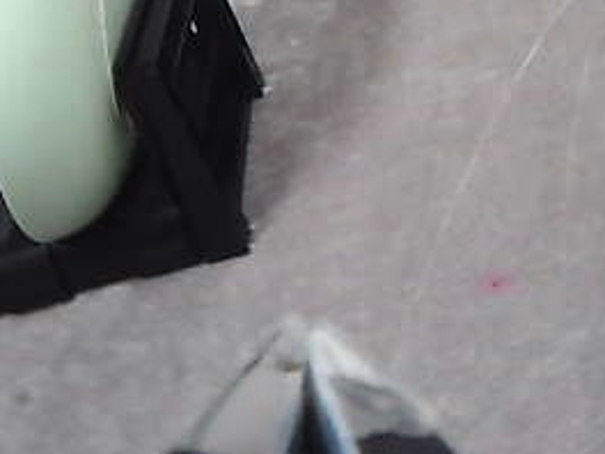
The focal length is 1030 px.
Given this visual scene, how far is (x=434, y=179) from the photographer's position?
356 millimetres

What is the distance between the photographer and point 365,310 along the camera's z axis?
1.050 feet

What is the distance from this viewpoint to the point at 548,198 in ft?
1.074

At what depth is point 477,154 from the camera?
0.358 meters

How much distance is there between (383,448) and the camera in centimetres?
9.8

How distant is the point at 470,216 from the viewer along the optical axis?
1.097 ft

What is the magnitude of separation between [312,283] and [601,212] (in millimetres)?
94

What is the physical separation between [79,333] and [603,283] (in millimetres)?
179

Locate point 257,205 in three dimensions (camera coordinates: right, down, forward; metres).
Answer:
(-0.017, -0.008, 0.384)

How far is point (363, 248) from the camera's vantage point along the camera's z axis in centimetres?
34.2

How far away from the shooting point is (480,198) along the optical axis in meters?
0.340

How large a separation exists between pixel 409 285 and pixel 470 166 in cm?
5.7

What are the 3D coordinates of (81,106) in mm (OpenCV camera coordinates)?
(-66, -36, 309)

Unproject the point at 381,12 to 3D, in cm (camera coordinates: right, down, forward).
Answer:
(3.6, -9.8, 46.5)

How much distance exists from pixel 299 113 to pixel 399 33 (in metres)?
0.061

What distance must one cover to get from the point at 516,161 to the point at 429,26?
0.113 metres

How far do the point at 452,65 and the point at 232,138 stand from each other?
0.303 ft

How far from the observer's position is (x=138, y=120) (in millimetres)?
335
